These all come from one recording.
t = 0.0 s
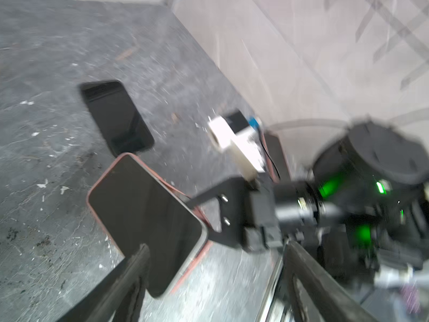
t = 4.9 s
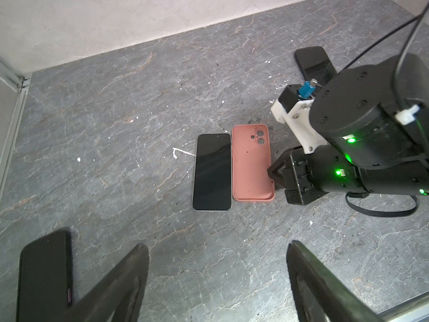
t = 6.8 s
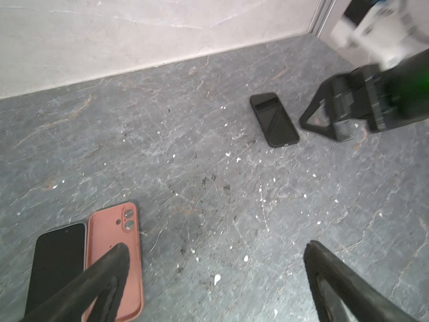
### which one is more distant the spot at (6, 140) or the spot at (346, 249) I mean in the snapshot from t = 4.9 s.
the spot at (6, 140)

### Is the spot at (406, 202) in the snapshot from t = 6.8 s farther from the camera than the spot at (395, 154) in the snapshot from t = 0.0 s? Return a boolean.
true

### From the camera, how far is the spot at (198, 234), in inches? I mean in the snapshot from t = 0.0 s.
6.6 inches

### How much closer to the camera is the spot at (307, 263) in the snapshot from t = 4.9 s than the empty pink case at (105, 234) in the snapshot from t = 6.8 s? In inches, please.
8.8 inches

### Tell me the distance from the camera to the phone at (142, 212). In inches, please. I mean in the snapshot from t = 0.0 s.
7.1 inches

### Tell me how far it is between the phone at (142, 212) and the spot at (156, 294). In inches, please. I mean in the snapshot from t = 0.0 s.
2.7 inches

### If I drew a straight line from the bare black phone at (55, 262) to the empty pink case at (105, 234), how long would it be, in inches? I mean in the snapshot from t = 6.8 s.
2.7 inches

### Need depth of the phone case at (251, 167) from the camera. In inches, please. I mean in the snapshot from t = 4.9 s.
13.7 inches

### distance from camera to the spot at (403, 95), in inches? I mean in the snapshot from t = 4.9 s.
4.1 inches

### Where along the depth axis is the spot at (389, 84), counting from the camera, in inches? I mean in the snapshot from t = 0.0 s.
16.1 inches

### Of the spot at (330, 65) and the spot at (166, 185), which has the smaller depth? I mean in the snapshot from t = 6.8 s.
the spot at (166, 185)

